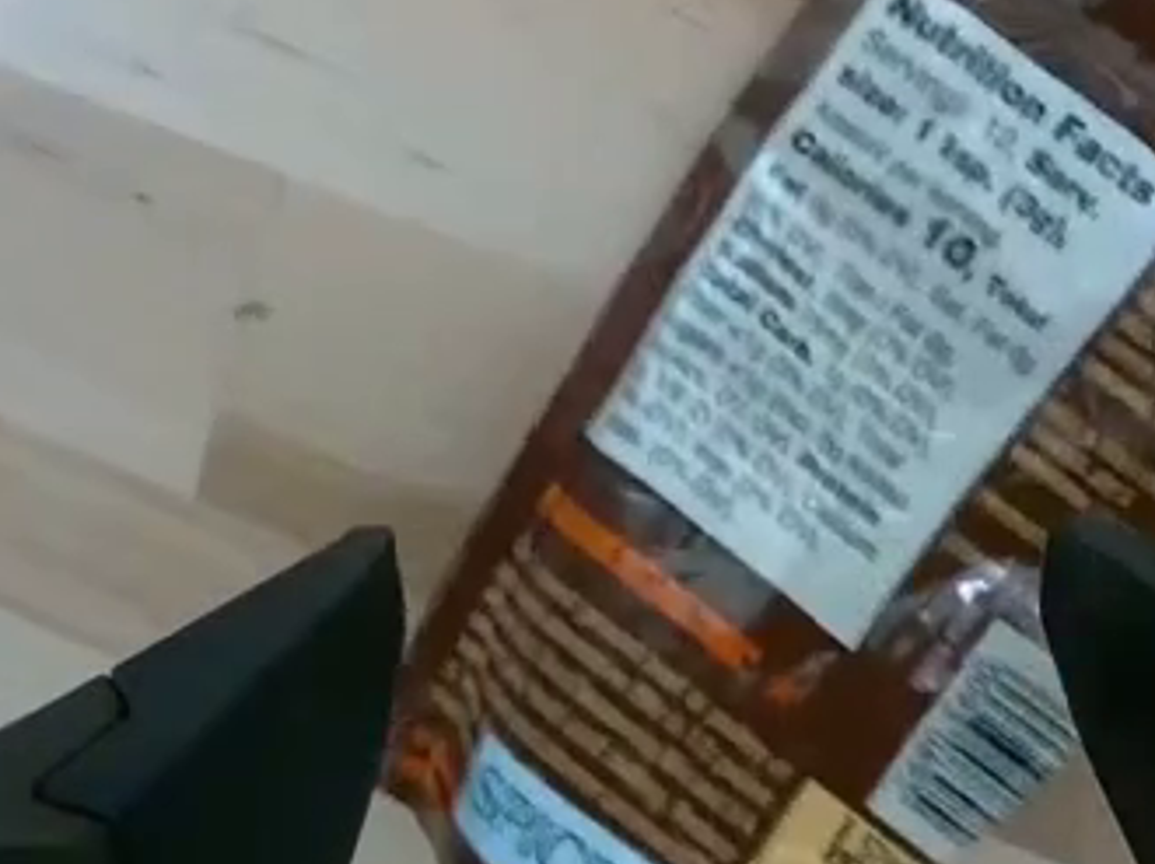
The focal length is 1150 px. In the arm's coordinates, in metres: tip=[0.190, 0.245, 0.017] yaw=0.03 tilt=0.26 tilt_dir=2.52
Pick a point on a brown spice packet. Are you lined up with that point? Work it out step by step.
Brown spice packet: pixel (929, 330)
Going straight down, the gripper lands at: (758, 552)
Error right in the picture ≈ 0.017 m
Error up in the picture ≈ 0.022 m
Picture right, in the arm's axes = (cos(yaw), sin(yaw)) = (cos(0.03), sin(0.03)) = (1.000, 0.030)
Picture up, in the arm's axes = (-sin(yaw), cos(yaw)) = (-0.030, 1.000)
Move = error right × picture right + error up × picture up = 0.017 × (1.000, 0.030) + 0.022 × (-0.030, 1.000) = (0.016, 0.023) m
Target = tip + move = (0.190, 0.245) + (0.016, 0.023) = (0.206, 0.268) m
Length of the move = √(0.016² + 0.023²) = 0.028 m
Lined up (within 0.02 m)? 0.028 ≥ 0.02, so no
